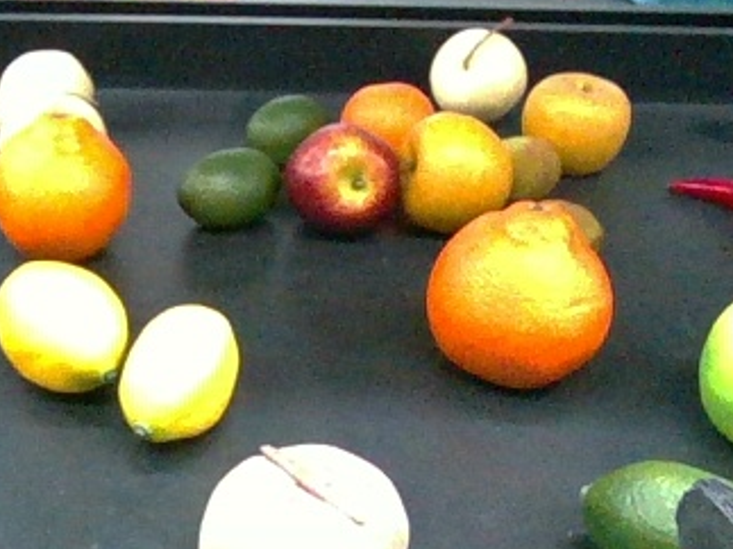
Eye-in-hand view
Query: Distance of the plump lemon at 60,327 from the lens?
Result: ~46.2 cm
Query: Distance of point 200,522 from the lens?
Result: ~40.6 cm
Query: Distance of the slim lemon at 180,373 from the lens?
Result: ~44.3 cm
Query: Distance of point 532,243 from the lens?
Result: ~50.0 cm
